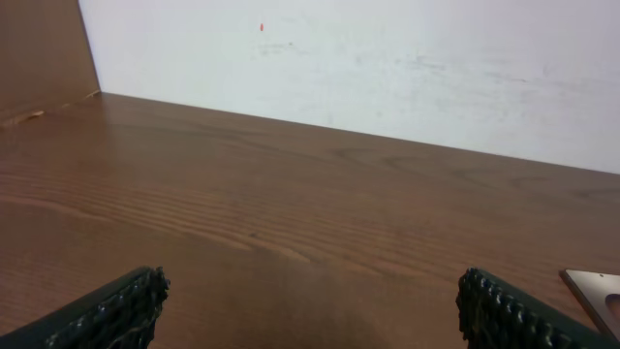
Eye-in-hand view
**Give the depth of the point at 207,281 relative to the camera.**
Close to 11.3 in.

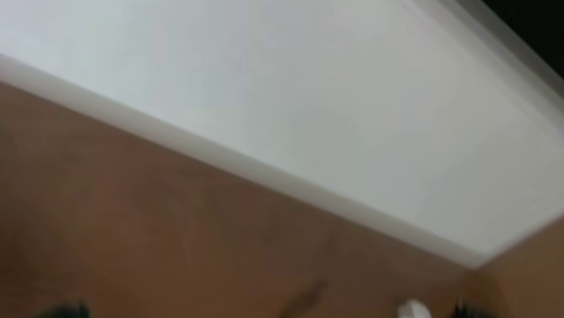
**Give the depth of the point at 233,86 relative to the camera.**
Close to 23.2 in.

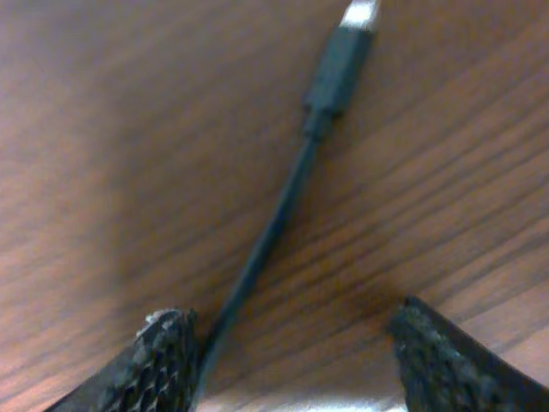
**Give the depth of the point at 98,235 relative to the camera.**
Close to 4.3 in.

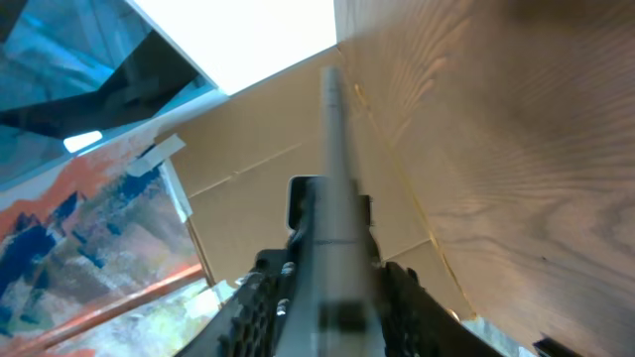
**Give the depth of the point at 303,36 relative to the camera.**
Close to 32.2 in.

